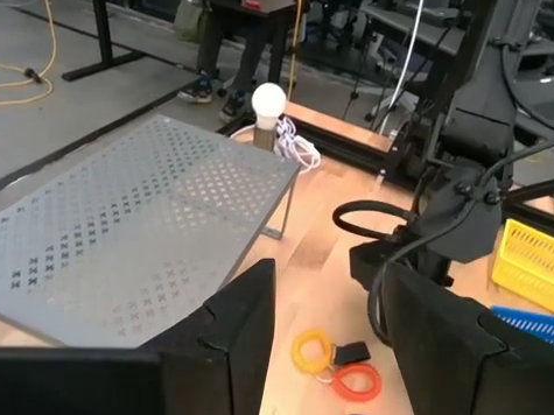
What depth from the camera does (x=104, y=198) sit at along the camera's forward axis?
39.4cm

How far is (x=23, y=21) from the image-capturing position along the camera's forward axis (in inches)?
141.83

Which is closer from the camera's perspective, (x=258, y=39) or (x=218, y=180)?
(x=218, y=180)

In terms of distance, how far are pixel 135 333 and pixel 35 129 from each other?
8.318ft

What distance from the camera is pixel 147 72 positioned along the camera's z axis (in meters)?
3.230

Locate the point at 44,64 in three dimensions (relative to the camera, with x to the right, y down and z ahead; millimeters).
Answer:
(-1791, -1103, 2986)

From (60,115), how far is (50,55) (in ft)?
3.227

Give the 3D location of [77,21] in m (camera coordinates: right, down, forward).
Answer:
(-1.901, -1.775, 3.686)

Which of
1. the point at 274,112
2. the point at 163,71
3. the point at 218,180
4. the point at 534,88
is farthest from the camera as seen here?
the point at 163,71

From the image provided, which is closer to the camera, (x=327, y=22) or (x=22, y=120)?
(x=22, y=120)

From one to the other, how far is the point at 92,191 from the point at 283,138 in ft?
1.234

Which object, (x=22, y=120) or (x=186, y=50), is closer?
(x=22, y=120)

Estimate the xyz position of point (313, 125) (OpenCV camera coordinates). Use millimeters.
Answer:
(79, -178, 823)

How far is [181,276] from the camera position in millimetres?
347

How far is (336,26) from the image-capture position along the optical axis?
3379 millimetres

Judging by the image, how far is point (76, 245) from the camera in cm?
34.6

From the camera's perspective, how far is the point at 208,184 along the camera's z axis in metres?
0.438

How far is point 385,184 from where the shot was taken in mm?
727

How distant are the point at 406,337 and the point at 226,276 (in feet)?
0.924

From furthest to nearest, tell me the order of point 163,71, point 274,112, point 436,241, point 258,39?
point 163,71, point 258,39, point 274,112, point 436,241

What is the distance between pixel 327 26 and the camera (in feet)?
11.160

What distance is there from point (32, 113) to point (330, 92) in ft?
6.988

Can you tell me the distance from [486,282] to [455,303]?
0.579 metres
